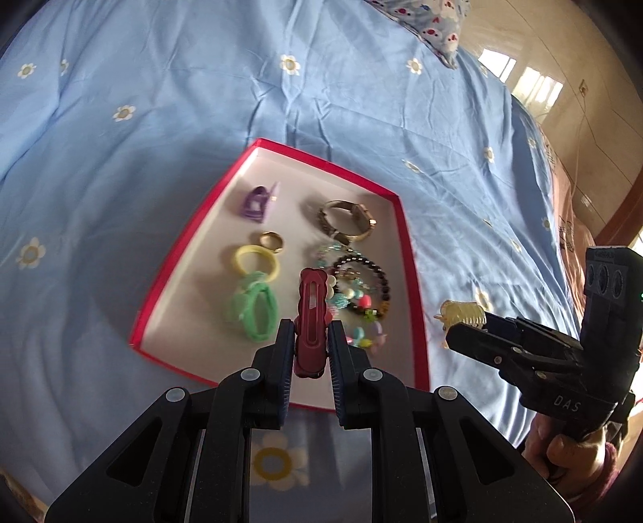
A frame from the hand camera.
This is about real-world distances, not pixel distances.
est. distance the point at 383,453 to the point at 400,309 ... 19 centimeters
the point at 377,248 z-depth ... 27 centimeters
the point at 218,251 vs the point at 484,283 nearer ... The point at 218,251
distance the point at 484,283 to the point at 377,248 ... 20 centimeters
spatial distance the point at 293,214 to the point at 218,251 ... 10 centimeters
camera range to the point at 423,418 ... 6 centimeters
